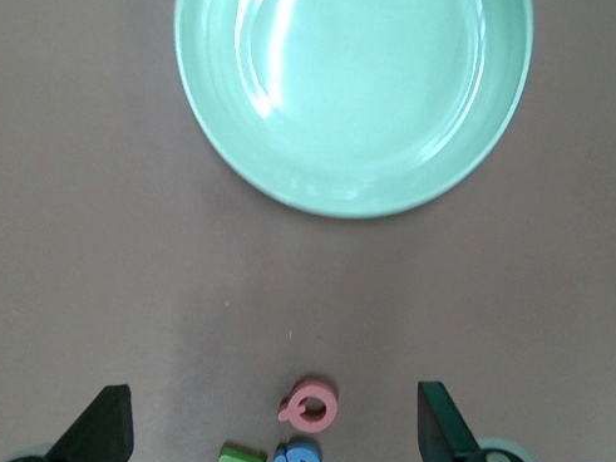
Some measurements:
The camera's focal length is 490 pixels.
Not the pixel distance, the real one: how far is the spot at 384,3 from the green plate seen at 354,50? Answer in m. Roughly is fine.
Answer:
approx. 0.03 metres
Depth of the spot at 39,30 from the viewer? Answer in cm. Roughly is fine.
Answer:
approx. 28 centimetres
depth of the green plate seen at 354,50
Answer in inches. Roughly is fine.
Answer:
approx. 11 inches
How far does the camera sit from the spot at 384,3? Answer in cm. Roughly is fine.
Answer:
approx. 28 centimetres
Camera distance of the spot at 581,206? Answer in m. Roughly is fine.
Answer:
approx. 0.31 metres
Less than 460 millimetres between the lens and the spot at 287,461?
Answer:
yes
